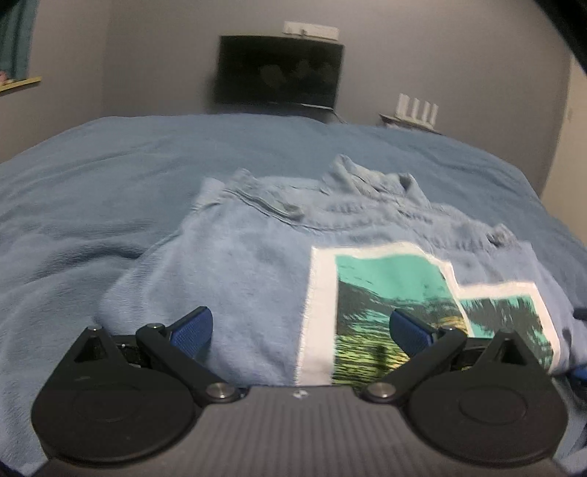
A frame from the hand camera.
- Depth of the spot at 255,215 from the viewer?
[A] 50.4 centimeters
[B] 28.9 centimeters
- B
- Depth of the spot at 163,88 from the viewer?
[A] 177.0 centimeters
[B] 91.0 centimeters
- A
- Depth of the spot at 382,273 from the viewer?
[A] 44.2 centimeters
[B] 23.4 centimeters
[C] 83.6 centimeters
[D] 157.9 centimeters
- B
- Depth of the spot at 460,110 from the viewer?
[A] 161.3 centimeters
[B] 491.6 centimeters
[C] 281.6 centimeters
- A
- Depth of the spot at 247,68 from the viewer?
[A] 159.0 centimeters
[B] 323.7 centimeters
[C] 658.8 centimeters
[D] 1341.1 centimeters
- A
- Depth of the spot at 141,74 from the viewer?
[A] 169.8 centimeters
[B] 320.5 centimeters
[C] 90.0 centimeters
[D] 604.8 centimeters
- A
